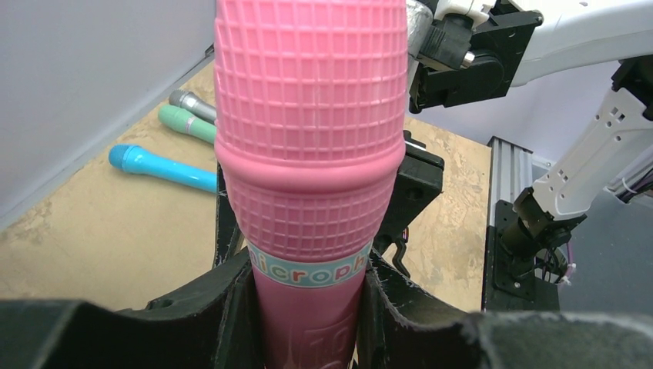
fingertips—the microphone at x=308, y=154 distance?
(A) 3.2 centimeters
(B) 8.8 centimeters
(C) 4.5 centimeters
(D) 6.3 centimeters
B
